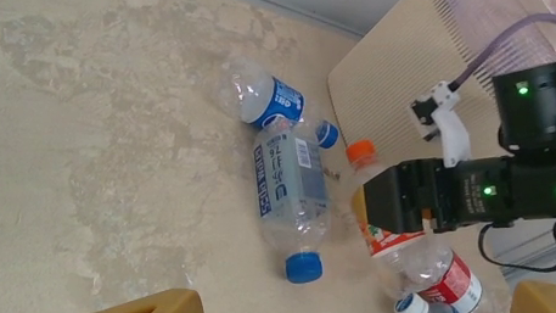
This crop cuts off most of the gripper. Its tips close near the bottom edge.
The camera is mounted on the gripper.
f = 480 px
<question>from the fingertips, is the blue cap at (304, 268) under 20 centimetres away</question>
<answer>No.</answer>
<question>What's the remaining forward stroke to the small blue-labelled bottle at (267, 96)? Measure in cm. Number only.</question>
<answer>38.3</answer>
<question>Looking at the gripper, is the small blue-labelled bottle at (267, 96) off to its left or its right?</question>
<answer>left</answer>
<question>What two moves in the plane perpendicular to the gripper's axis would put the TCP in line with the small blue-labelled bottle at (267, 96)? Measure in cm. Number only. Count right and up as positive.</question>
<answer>[-8.8, -10.9]</answer>
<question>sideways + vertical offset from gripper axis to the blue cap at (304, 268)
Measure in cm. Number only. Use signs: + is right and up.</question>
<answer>[-4.2, -22.0]</answer>
